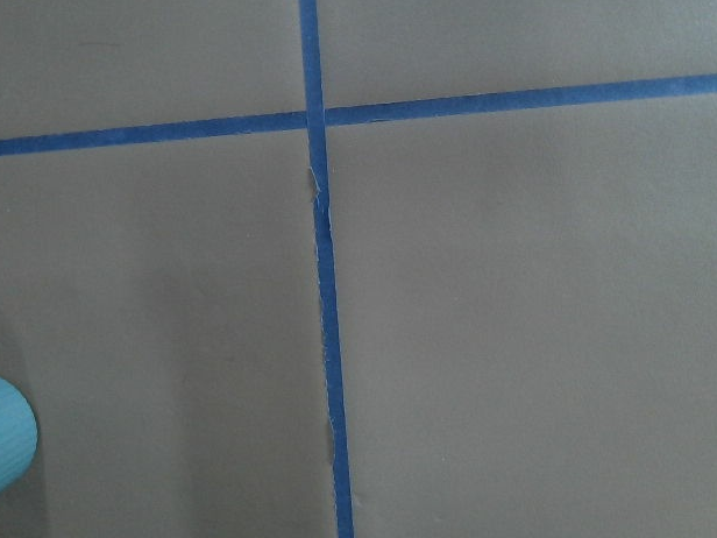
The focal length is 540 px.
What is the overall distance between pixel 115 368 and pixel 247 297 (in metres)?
0.095

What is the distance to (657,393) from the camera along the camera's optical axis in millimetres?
310

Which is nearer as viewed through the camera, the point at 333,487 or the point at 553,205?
the point at 553,205

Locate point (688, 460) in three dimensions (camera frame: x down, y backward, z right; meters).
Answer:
(0.111, -0.311, 0.191)

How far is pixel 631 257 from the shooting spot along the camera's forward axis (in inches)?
12.01

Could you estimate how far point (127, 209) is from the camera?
324mm

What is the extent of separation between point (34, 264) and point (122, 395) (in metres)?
0.097

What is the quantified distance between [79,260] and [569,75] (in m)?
0.308

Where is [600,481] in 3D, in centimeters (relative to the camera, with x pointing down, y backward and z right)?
(12.5, -31.6, 14.2)

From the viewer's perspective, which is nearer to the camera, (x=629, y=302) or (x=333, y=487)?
(x=629, y=302)

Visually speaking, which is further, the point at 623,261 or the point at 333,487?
the point at 333,487

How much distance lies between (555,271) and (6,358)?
0.341 meters

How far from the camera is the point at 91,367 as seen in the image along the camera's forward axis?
0.334 m

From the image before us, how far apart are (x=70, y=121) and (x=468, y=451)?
309 mm

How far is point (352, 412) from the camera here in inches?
12.77

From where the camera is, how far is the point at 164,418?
334mm

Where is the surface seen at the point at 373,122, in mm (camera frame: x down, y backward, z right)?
(-84, -310, 8)

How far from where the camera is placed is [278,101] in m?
0.313

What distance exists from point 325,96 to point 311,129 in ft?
0.068

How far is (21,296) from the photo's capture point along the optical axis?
1.096 ft

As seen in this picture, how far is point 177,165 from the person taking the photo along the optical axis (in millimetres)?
320
